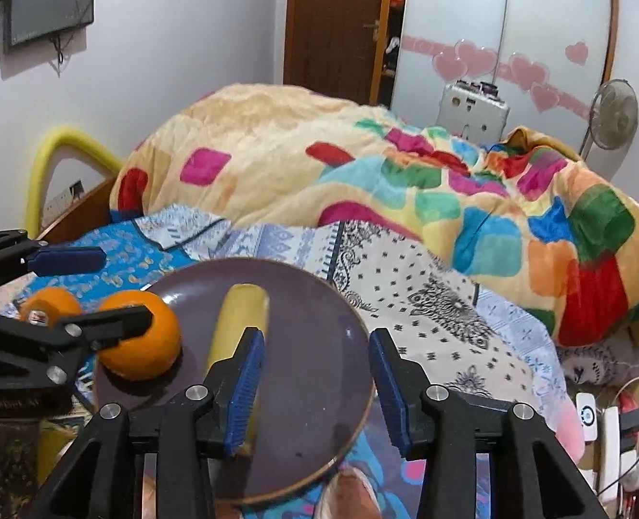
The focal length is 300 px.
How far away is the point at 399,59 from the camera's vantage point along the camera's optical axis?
1.504 meters

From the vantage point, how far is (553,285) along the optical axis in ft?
1.139

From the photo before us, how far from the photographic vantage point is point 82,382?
159 millimetres

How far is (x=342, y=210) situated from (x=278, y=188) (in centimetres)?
13.3

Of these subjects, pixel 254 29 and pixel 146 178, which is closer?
pixel 146 178

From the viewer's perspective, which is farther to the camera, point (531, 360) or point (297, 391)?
point (531, 360)

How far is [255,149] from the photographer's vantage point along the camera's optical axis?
517 millimetres

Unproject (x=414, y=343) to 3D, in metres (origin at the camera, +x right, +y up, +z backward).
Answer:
(0.071, -0.062, -0.209)

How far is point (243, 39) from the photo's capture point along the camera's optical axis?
171.7 cm

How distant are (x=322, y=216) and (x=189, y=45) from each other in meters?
1.663

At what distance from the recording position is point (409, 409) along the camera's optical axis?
7.0 centimetres

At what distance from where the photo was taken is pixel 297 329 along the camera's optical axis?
21.5 cm

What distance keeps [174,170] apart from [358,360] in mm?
518

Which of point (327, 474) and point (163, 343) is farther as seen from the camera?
point (163, 343)

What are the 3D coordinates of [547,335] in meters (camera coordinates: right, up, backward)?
(0.336, -0.109, -0.333)

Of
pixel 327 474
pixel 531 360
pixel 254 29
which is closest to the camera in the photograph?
pixel 327 474

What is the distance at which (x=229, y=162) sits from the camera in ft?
1.615

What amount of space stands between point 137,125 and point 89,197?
93.2cm

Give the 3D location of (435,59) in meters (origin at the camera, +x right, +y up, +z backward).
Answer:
(0.710, 1.223, -1.420)

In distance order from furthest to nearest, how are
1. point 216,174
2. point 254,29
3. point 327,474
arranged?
1. point 254,29
2. point 216,174
3. point 327,474

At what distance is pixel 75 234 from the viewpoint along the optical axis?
1.645 ft

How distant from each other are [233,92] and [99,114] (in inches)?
32.71

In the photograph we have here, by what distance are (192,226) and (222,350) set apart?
0.933 ft
